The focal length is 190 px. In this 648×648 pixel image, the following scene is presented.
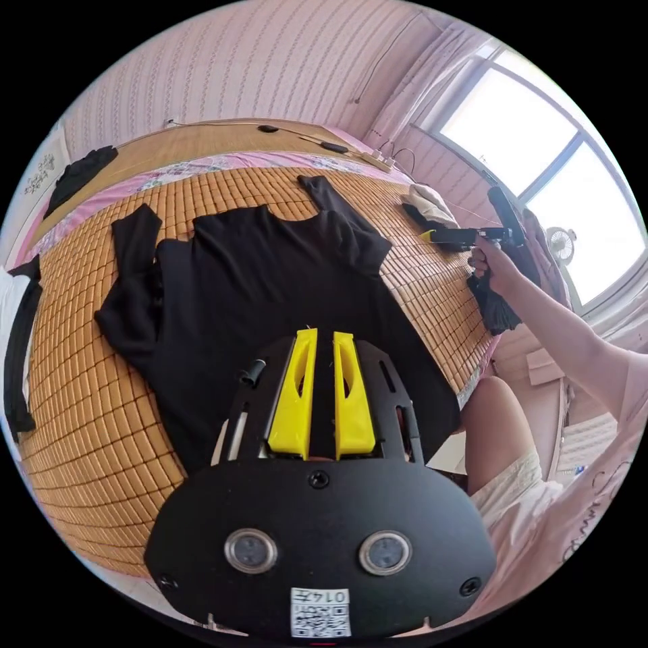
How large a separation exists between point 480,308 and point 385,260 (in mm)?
479

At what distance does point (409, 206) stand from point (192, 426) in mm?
999

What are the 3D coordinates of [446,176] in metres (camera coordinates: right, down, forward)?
(1.133, -1.457, 1.233)

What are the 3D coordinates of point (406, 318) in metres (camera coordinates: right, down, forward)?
(0.188, -0.027, 0.430)

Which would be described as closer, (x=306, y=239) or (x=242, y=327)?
(x=242, y=327)

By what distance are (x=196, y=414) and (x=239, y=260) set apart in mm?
274

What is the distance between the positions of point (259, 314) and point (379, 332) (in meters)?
0.236

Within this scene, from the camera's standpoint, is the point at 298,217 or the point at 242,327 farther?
the point at 298,217

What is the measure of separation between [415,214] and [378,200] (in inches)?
7.11

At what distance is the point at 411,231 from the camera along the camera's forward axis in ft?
2.117

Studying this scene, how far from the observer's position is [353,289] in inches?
15.73

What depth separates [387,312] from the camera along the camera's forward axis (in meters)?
0.413

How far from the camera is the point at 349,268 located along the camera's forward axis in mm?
416

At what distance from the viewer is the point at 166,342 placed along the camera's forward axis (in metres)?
0.225

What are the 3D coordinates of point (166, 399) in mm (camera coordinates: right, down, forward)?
(-221, 94, 196)

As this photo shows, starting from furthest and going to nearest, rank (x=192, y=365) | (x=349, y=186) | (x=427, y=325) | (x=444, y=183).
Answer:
1. (x=444, y=183)
2. (x=349, y=186)
3. (x=427, y=325)
4. (x=192, y=365)

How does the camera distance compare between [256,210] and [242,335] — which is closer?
[242,335]

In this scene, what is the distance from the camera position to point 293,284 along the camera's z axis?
1.153ft

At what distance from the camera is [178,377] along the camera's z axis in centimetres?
21.6

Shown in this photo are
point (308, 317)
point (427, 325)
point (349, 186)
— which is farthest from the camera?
point (349, 186)

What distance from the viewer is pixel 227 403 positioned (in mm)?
229

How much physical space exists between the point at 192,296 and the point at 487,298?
0.905 meters

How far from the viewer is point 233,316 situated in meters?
0.284
